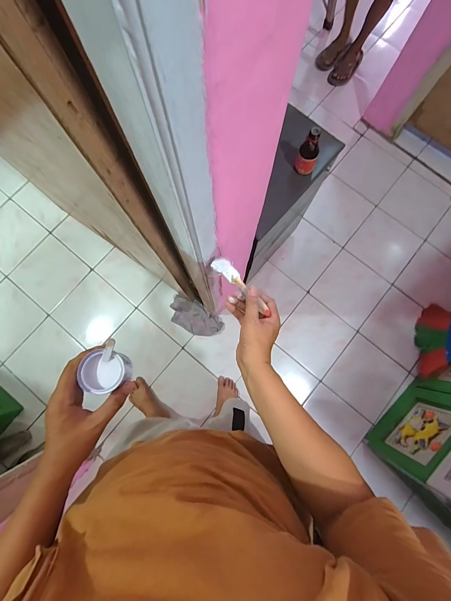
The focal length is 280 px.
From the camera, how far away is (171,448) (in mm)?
377

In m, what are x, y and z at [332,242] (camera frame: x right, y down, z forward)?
(0.546, -0.294, 1.408)

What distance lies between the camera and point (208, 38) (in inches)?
7.31

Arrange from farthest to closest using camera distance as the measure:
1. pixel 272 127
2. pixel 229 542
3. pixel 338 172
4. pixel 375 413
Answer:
pixel 338 172 → pixel 375 413 → pixel 272 127 → pixel 229 542

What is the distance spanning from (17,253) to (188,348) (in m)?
0.975

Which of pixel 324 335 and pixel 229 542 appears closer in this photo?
pixel 229 542

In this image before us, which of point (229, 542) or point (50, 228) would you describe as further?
point (50, 228)

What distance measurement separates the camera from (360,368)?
129.6 cm

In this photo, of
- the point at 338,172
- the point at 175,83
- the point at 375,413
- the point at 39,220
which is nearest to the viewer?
the point at 175,83

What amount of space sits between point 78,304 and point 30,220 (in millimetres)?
492

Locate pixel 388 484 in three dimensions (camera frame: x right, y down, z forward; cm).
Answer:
(71.1, 80.3, 120.7)

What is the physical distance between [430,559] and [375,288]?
127.5 cm

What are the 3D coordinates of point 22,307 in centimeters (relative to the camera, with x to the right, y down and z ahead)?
(-98.8, 3.4, 134.9)

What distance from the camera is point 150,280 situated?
1355 mm

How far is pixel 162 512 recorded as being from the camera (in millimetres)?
281

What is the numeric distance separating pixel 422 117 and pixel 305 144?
1.137 meters

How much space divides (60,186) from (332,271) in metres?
1.436

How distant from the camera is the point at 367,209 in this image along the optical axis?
4.579 feet

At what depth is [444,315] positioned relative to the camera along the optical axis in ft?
4.094

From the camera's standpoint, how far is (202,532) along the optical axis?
0.253 meters

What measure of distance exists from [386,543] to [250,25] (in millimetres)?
456

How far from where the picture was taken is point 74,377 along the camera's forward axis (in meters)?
0.349

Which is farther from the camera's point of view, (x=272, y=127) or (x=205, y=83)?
(x=272, y=127)
